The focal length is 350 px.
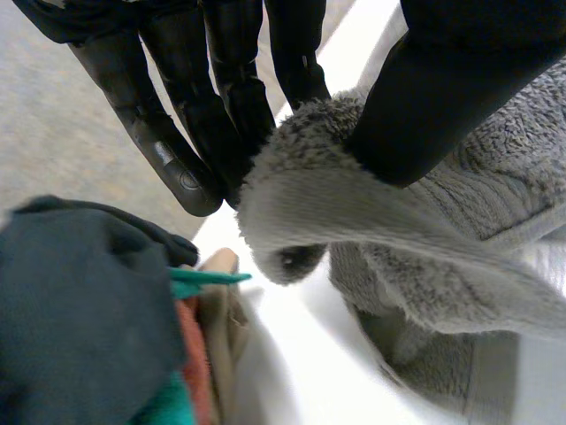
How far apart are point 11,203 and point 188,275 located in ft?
1.245

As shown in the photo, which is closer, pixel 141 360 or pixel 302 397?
pixel 141 360

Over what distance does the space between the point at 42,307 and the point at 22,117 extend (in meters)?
0.427

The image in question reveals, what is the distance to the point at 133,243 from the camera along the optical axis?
8.63 inches

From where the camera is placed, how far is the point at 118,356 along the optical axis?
155 millimetres

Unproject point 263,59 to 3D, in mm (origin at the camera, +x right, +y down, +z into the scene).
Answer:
(-37, -277, 616)

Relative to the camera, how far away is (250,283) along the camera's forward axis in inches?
14.61

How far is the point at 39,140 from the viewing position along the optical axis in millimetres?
478

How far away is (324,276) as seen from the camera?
12.01 inches

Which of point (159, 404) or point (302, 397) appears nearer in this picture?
point (159, 404)

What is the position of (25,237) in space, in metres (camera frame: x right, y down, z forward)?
(-0.130, 0.011, 0.173)

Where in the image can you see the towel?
[302,195]

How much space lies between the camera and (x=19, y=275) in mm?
162

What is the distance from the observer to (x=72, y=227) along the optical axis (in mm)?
184

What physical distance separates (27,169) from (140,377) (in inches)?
18.04

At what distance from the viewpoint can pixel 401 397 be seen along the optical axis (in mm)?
205

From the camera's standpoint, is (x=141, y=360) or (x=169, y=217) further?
(x=169, y=217)

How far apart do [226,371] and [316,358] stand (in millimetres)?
89
